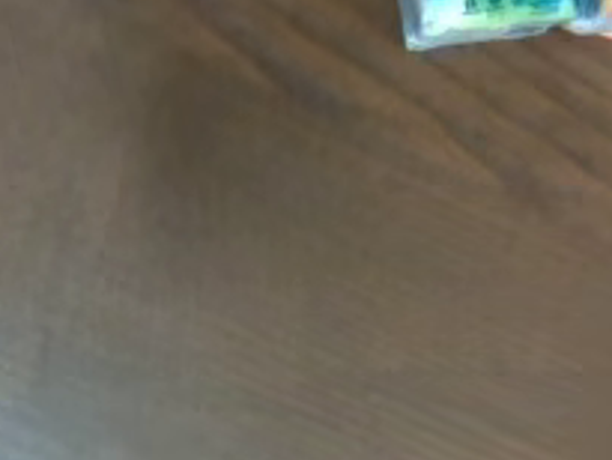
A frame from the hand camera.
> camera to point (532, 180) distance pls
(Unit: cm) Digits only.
35.1
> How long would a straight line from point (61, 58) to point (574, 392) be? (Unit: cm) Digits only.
21.0
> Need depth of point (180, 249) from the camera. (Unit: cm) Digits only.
32.2
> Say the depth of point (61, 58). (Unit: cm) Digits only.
31.9
